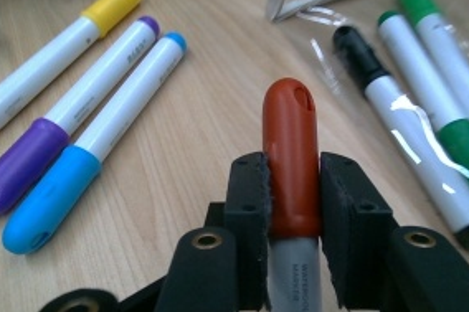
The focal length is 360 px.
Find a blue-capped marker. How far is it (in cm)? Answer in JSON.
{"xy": [42, 210], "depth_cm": 14.1}
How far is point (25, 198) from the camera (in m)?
0.145
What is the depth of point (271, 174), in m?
0.102
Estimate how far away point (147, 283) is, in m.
0.139
